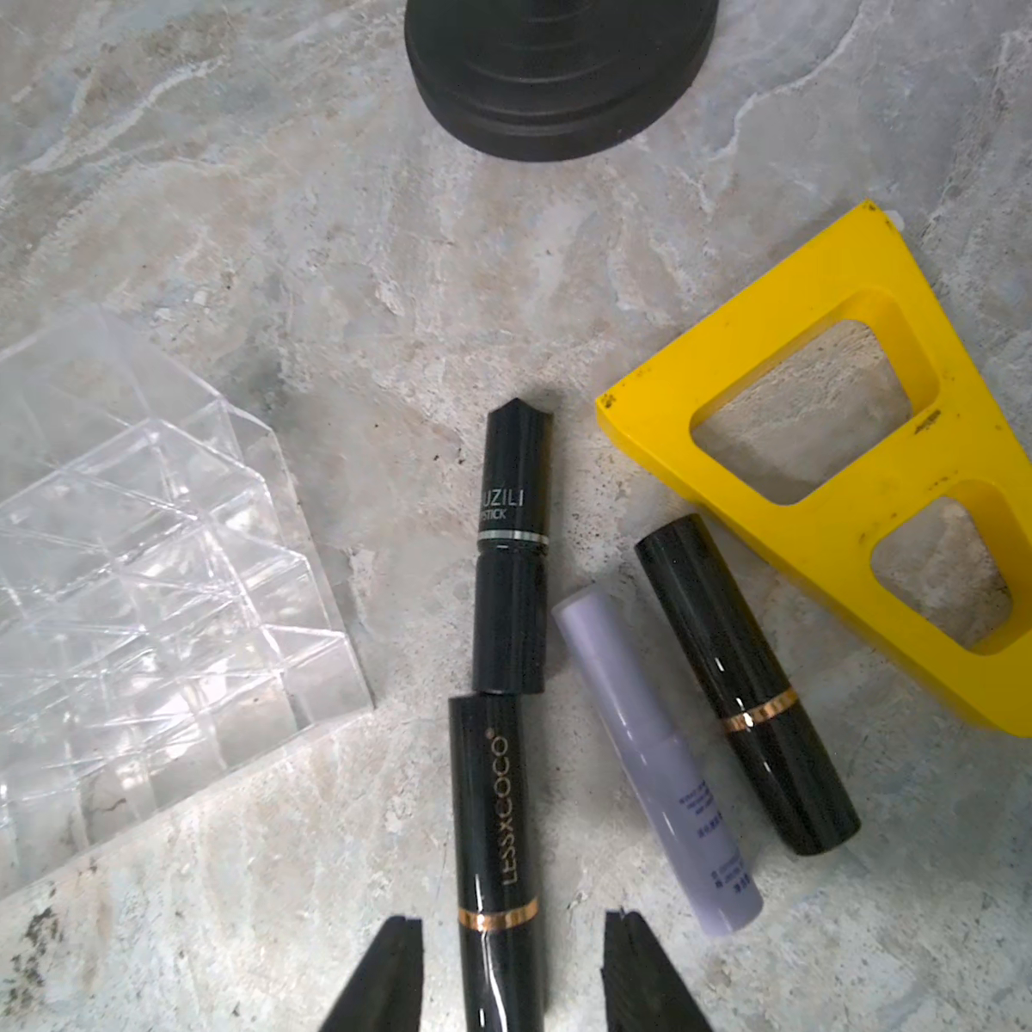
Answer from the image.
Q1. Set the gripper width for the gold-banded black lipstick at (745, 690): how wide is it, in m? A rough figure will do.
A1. My estimate is 0.02 m.

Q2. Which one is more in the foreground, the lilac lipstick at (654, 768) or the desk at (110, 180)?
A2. The lilac lipstick, it seems.

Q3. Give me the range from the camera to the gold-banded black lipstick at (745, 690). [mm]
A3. It's roughly 137 mm from the lens.

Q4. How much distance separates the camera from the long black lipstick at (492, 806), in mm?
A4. I'd estimate 145 mm.

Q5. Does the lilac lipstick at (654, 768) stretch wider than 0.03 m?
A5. Nope

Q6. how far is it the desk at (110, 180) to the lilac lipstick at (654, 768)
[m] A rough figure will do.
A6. Looks like 0.24 m.

